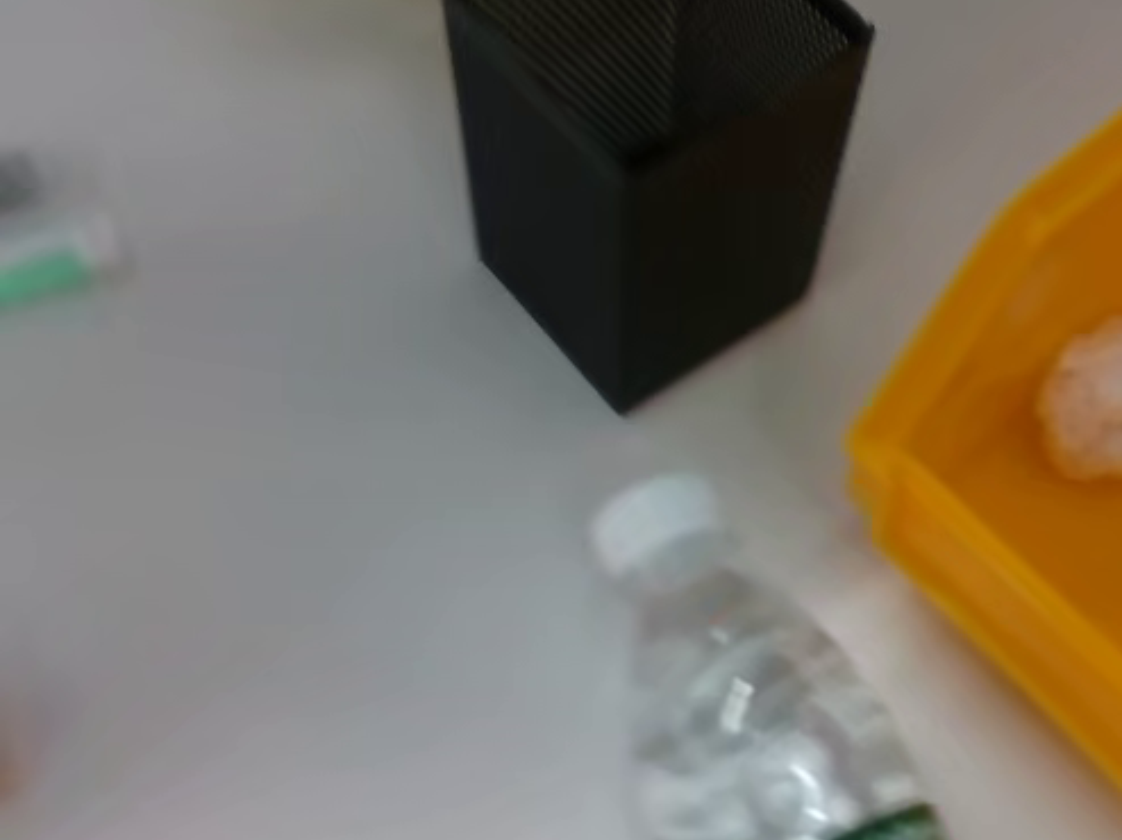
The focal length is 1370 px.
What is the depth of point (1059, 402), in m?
0.360
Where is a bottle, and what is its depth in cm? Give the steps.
Pixel: (796, 829)
Edge pixels: (645, 820), (881, 708)
Size in the image = √((881 − 645)² + (820 − 708)²) = 261 px
Real size ≈ 5.8 cm
Distance from the camera = focal length × real size ÷ size in the image = 1370 × 5.8 ÷ 261 = 30.4 cm
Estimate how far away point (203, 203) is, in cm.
40.4
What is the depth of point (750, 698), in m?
0.302
